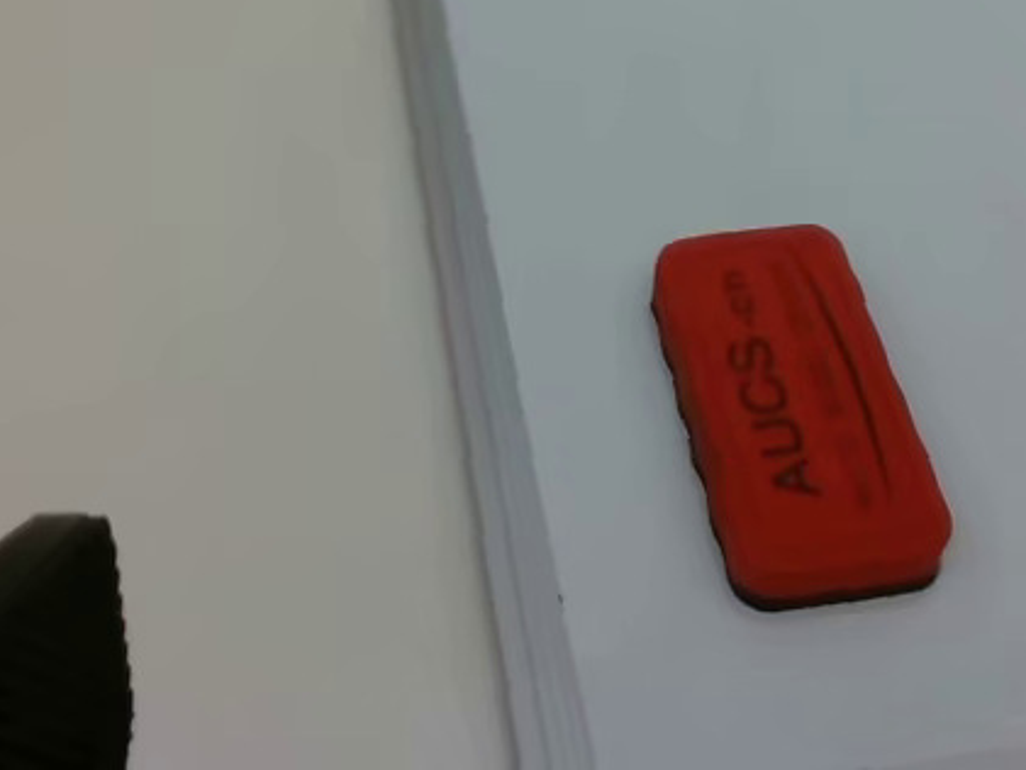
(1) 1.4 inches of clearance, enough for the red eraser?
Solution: no
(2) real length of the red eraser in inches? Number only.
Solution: 4.3
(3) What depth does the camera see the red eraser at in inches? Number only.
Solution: 15.6
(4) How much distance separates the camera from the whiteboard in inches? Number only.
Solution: 19.8
